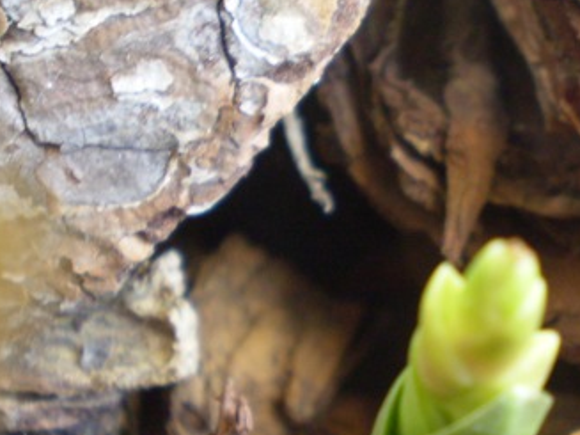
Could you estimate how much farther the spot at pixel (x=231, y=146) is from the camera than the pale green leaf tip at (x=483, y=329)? 0.037 m
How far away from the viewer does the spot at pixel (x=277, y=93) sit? 0.139 m
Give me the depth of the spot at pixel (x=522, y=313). 0.102 m
